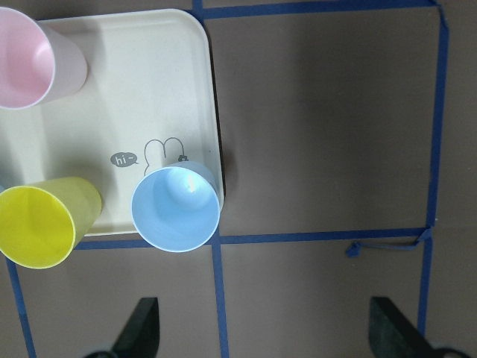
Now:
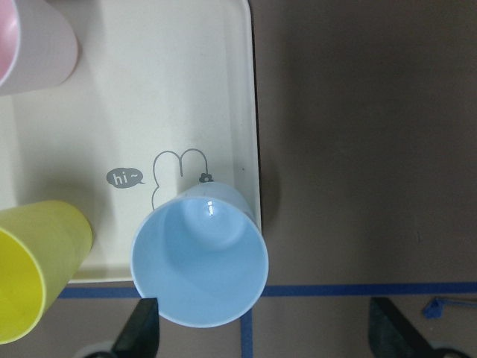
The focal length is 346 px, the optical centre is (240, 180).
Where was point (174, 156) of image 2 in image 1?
[159, 143]
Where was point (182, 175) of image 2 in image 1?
[166, 157]
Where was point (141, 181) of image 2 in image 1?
[136, 162]
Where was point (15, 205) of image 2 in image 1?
[44, 180]
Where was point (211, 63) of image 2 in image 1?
[183, 75]
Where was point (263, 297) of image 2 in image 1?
[229, 243]
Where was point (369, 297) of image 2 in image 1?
[305, 242]
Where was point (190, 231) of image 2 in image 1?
[172, 197]
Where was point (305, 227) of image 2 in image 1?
[257, 192]
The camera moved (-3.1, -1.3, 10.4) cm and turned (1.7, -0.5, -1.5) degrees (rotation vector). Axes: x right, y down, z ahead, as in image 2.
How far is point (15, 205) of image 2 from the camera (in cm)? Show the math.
In image 1: (44, 180)
Lens distortion: small
With the camera's turn undone = (44, 180) rotated by (-1.7, 0.5, 1.5) degrees = (48, 185)
Parallax in x = 48 - 15 = 33 px
Pixels from centre = 48 - 240 = -192 px
Depth = (focal length * move right - pixels from centre * move ahead) / parallax = (346 * (-3.1) - (-192) * 10.4) / 33 = (-1072.6 - (-1996.8)) / 33 = 924.2 / 33 = 28.0 cm
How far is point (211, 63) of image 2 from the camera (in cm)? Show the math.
In image 1: (183, 75)
Lens distortion: small
With the camera's turn undone = (183, 75) rotated by (-1.7, 0.5, 1.5) degrees = (189, 85)
Parallax in x = 189 - 211 = -22 px
Pixels from centre = 189 - 240 = -51 px
Depth = (focal length * move right - pixels from centre * move ahead) / parallax = (346 * (-3.1) - (-51) * 10.4) / (-22) = (-1072.6 - (-530.4)) / (-22) = -542.2 / (-22) = 24.6 cm
